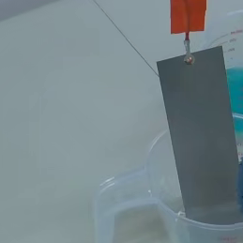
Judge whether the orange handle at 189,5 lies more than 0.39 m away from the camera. no
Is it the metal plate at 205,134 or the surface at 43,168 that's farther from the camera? That's the surface at 43,168.
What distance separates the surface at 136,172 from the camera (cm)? That's 35.2 cm.
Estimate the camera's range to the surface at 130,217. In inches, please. It's roughly 12.6 in from the lens.
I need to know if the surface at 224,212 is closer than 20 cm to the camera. no
